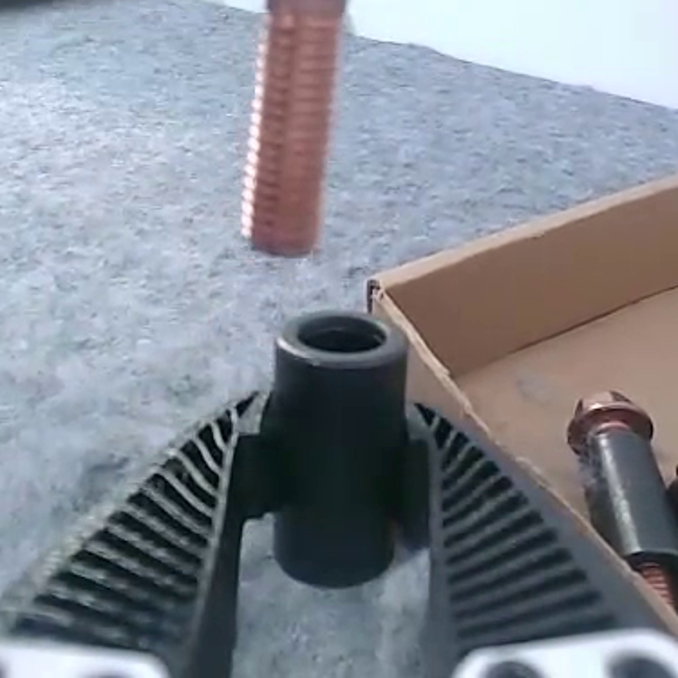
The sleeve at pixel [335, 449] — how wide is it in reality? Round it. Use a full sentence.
The sleeve at pixel [335, 449] has a width of 2 centimeters.
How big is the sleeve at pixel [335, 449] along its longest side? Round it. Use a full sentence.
In real life, the sleeve at pixel [335, 449] is about 4 centimeters long.
